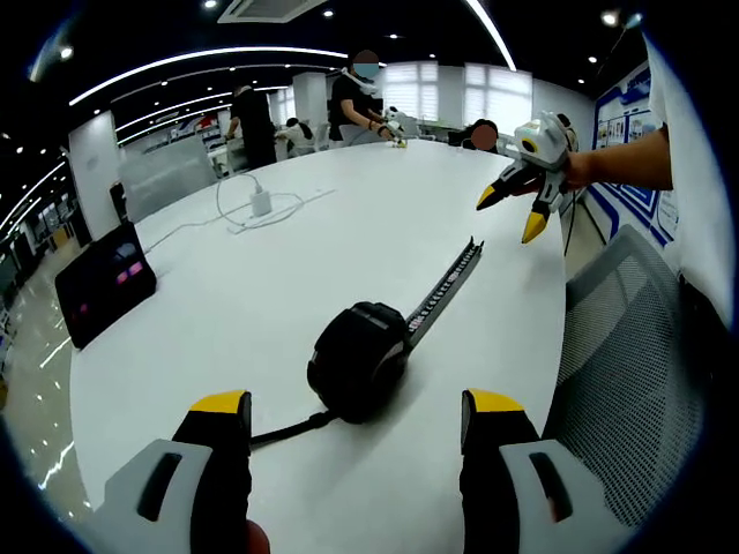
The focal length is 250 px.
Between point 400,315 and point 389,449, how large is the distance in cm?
11.1

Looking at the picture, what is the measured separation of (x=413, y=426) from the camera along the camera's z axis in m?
0.18

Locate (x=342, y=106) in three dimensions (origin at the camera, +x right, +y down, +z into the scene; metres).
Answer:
(-0.131, -1.144, 1.309)

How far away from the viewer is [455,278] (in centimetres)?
31.1

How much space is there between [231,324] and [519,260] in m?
0.45

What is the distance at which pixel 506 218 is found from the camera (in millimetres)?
496

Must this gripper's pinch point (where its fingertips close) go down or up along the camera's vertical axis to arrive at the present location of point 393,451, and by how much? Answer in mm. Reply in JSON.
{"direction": "down", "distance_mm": 78}

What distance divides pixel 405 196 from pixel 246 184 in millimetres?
597

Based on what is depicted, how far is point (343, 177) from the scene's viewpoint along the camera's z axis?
75.4cm

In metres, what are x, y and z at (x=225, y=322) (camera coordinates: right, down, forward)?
(-0.173, 0.053, 0.273)

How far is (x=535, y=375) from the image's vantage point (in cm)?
19.8

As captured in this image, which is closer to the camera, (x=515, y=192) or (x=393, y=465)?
(x=393, y=465)

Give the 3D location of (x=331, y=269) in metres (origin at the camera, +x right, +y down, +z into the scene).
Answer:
(-0.044, -0.016, 0.351)

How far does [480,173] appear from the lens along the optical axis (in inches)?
33.42

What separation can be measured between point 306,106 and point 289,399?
6629mm

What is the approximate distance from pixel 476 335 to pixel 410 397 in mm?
108

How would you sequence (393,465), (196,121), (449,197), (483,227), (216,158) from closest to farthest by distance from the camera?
(393,465), (483,227), (449,197), (216,158), (196,121)

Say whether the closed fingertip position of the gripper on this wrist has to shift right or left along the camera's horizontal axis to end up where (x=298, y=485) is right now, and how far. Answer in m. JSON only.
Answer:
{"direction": "left", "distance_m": 0.053}

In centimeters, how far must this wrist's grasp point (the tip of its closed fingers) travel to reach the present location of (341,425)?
9.1

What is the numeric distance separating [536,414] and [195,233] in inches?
27.58

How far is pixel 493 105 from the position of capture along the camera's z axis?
11.723 ft

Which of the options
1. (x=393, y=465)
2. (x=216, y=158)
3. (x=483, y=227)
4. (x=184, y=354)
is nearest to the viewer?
(x=393, y=465)

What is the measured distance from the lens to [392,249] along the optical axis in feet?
1.28

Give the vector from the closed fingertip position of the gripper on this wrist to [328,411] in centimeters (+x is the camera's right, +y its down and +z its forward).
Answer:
(-3.2, 5.1, 6.8)

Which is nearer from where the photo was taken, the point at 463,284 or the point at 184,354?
the point at 184,354

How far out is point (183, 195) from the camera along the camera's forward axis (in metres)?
0.85

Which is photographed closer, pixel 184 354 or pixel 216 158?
pixel 184 354
